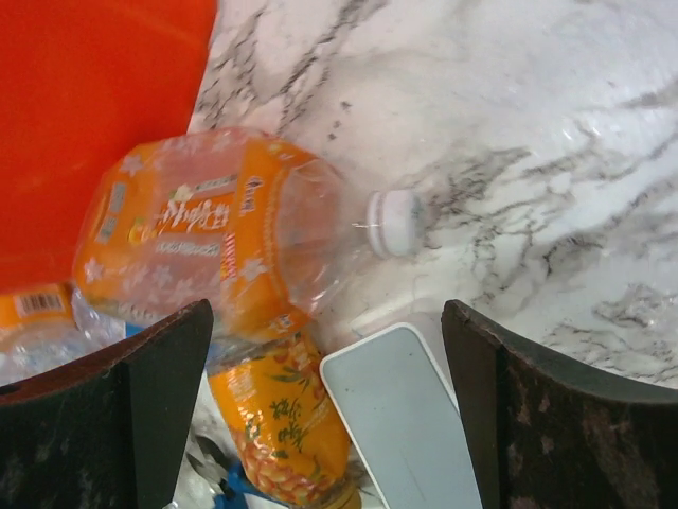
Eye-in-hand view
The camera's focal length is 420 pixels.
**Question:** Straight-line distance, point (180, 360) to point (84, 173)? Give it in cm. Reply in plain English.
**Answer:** roughly 19.1 cm

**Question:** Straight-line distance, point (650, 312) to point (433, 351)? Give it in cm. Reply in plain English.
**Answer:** roughly 9.6 cm

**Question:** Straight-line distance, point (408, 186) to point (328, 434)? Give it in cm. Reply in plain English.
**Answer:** roughly 14.5 cm

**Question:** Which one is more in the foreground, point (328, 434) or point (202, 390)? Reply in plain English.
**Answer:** Going with point (328, 434).

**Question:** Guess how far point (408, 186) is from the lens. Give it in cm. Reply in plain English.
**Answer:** Roughly 22.4 cm.

